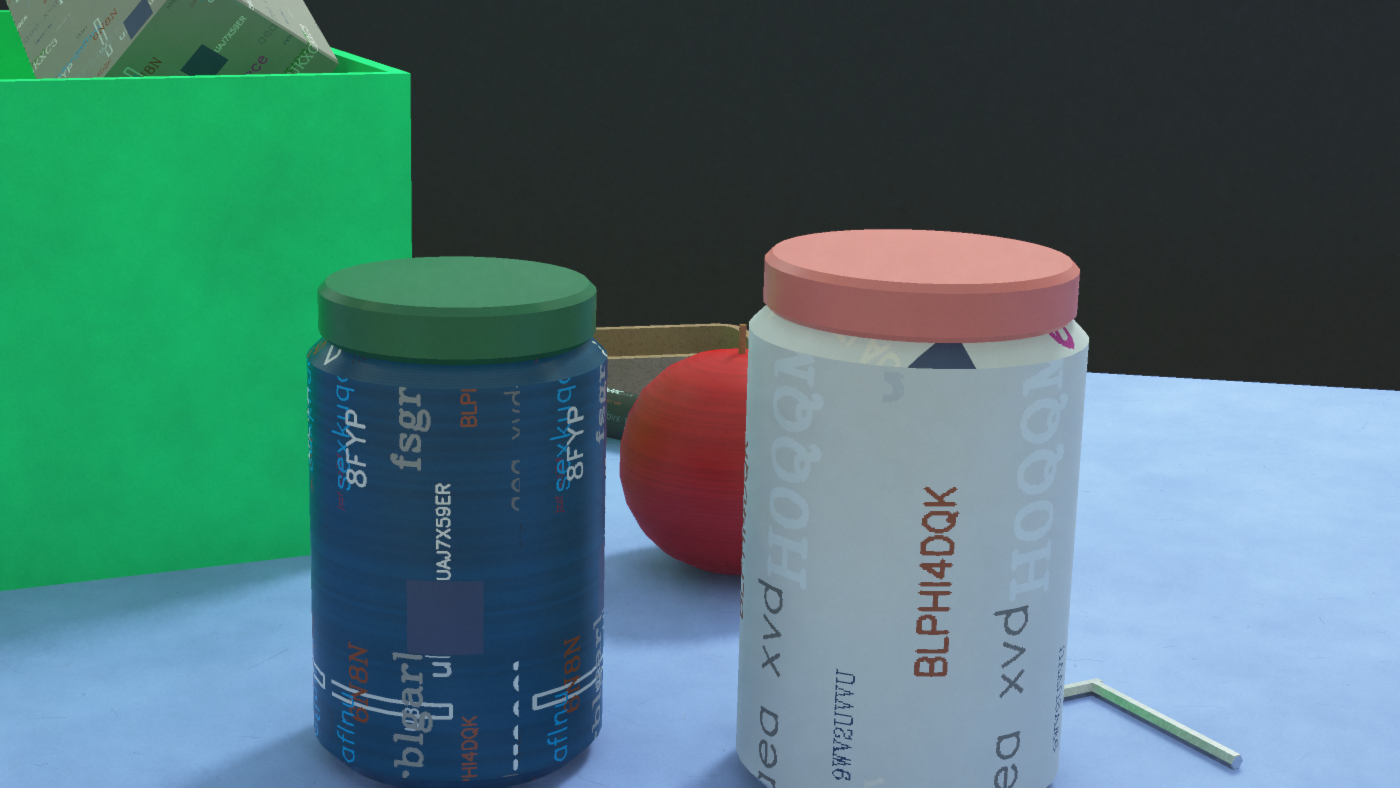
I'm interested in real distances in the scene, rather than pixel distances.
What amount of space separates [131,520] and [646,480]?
177 millimetres

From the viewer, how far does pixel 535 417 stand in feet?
1.80

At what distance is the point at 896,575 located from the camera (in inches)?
21.03

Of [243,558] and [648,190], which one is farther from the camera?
[648,190]

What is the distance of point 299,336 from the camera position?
0.74 m

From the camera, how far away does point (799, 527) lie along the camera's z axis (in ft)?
1.78

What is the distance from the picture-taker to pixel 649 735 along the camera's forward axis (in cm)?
61.3

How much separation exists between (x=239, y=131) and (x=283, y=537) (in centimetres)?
14.5

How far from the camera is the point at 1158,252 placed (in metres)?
1.21

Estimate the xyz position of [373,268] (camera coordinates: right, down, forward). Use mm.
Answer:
(-90, -34, 587)

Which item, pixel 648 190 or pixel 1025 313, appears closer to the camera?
pixel 1025 313

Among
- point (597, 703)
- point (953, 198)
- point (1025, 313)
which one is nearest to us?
point (1025, 313)

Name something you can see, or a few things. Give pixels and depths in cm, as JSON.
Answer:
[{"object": "jar", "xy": [909, 511], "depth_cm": 53.0}]

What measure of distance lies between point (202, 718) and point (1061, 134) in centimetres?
72.3

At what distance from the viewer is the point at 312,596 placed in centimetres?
58.4

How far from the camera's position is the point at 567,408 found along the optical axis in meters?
0.56

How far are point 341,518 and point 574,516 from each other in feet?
0.20

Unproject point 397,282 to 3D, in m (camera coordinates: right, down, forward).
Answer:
(-0.081, -0.030, 0.569)
